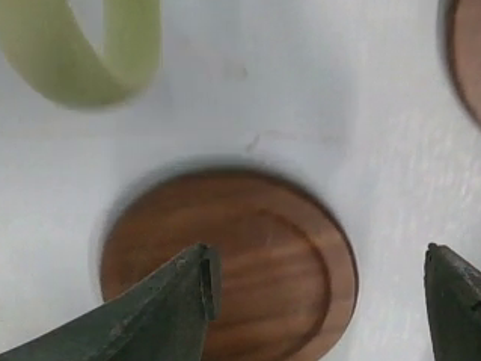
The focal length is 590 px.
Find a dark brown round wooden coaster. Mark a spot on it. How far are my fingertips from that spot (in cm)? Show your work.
Where the fingertips would meet: pixel (315, 263), depth ≈ 14.9 cm
Dark brown round wooden coaster: pixel (290, 278), depth ≈ 20.7 cm
Ahead = object depth − fingertip depth = 20.7 − 14.9 = 5.8 cm
Right of the fingertips ≈ -1.0 cm
Down from the fingertips ≈ 1.2 cm
Total distance = √(ahead² + right² + down²) = √(5.8² + (-1.0)² + 1.2²) = 6.0 cm
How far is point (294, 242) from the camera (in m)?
0.201
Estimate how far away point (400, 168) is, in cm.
19.7
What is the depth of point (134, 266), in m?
0.202
